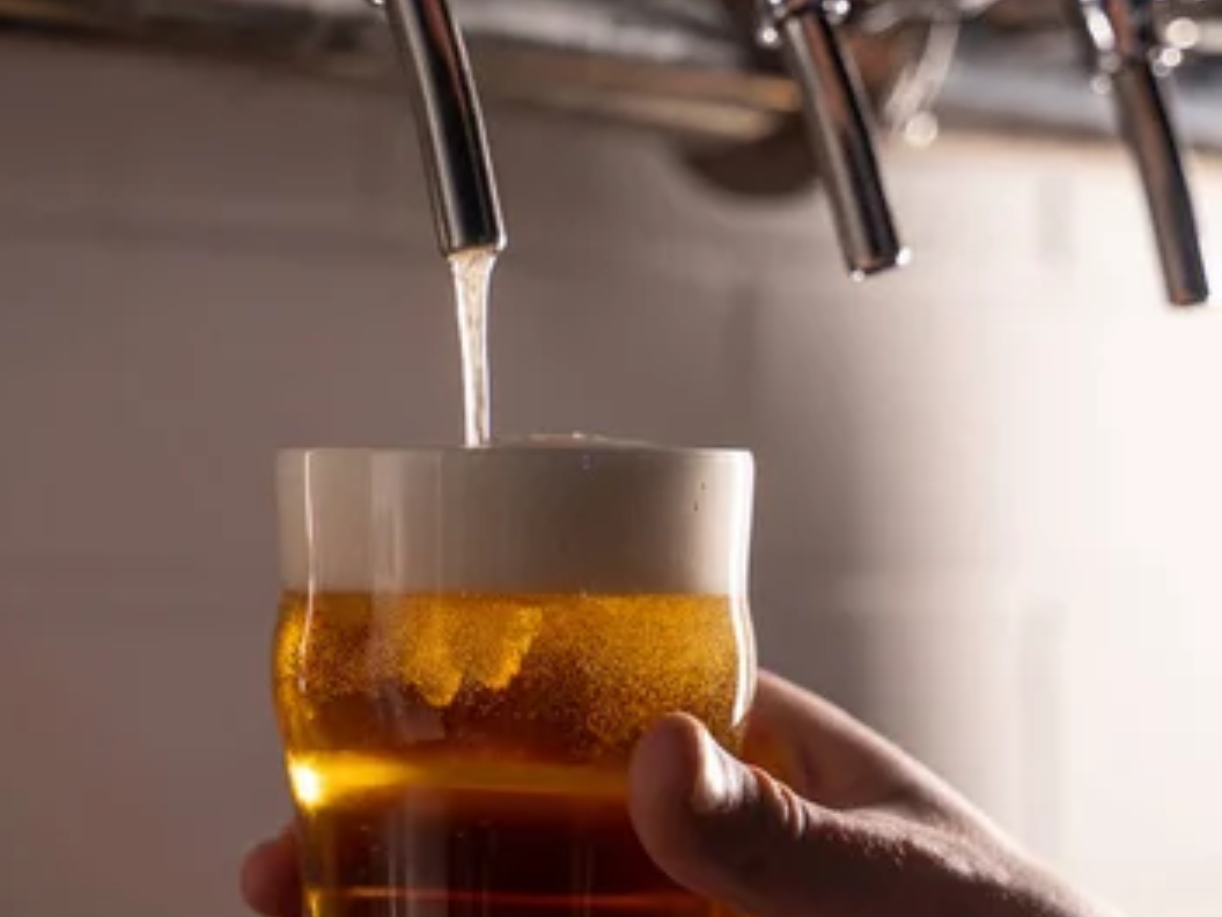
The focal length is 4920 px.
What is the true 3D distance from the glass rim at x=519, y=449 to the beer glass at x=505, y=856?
about 7.2 centimeters
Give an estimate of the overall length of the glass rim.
about 8.2 centimeters
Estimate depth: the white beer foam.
about 84.9 centimeters
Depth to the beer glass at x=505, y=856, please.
about 86.2 centimeters
